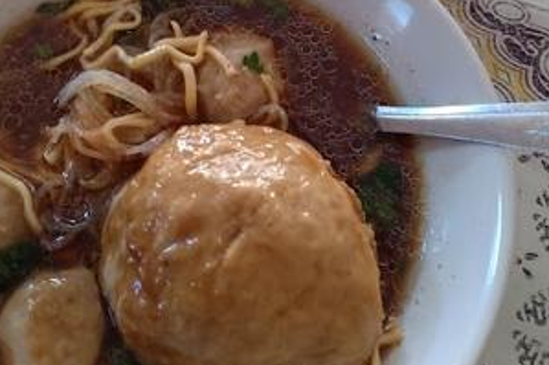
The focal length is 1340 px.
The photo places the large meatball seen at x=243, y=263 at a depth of 36 cm.
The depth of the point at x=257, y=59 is 45 cm.
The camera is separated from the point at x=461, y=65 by 41 cm.
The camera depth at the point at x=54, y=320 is 39 cm.
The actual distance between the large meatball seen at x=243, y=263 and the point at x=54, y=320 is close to 7 cm.
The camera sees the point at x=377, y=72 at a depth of 44 cm.
